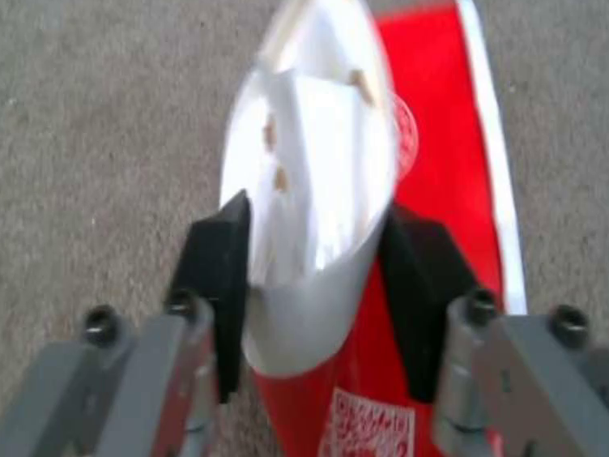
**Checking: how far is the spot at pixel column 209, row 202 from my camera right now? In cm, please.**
About 17.2 cm

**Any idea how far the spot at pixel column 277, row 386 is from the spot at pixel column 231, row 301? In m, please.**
About 0.045 m

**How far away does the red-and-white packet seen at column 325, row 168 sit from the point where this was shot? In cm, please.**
About 11.7 cm

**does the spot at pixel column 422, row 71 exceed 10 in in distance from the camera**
No

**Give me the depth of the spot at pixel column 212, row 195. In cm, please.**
About 17.4 cm

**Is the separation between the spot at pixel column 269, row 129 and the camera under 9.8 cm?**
No

